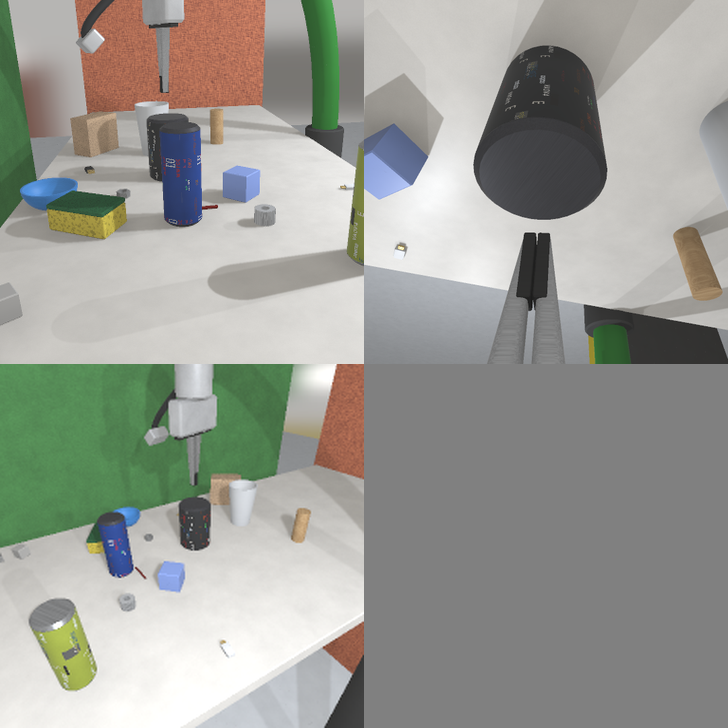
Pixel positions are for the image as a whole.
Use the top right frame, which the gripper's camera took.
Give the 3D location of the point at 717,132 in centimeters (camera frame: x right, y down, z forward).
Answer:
(13.6, -4.0, 22.6)

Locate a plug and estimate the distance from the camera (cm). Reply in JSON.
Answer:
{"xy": [399, 252], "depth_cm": 40.5}

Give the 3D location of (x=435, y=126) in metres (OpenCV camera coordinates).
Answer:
(-0.099, -0.050, 0.273)

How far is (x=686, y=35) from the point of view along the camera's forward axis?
0.21 meters

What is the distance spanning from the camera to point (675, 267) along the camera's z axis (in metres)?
0.41

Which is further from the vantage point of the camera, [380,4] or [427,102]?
[427,102]

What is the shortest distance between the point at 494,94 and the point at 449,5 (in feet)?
0.22

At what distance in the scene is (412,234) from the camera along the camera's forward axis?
1.266 ft

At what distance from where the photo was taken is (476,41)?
0.22 meters

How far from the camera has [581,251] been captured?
0.40m

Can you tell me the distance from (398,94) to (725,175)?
26.4 cm

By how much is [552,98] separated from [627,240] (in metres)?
0.27

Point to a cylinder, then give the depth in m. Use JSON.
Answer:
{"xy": [696, 265], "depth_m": 0.314}

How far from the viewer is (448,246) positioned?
0.40 metres

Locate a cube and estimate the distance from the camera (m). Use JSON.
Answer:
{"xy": [385, 162], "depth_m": 0.250}

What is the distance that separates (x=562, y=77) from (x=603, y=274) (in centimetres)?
33.6

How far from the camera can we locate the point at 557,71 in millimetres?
181

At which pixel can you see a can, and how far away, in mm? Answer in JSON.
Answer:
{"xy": [543, 137], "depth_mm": 143}

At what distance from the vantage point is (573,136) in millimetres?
142
